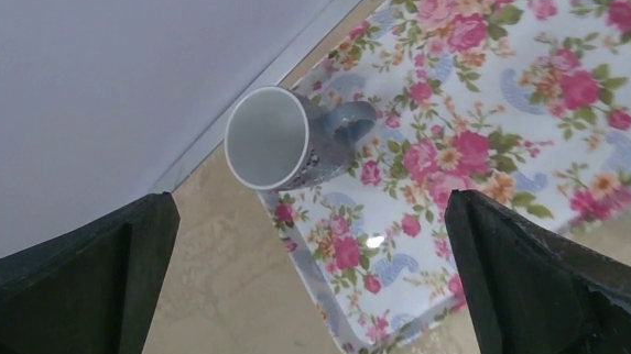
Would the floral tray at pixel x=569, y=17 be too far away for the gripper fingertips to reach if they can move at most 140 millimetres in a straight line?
Yep
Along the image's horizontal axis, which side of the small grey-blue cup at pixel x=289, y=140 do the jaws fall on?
Right
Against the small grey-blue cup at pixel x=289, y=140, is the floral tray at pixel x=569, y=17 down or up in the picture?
Up
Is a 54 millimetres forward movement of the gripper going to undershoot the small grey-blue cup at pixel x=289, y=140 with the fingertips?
Yep
